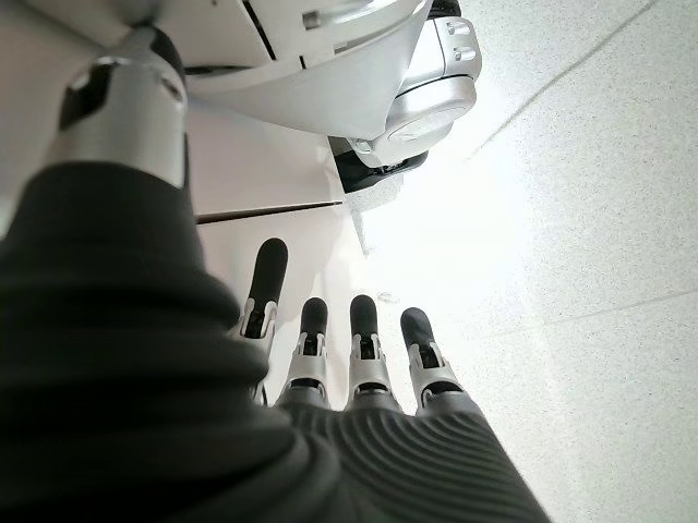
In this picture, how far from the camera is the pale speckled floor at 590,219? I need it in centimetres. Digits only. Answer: 55.9
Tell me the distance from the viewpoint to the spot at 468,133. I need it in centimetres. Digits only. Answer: 57.1
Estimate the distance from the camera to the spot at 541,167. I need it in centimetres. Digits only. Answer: 56.0
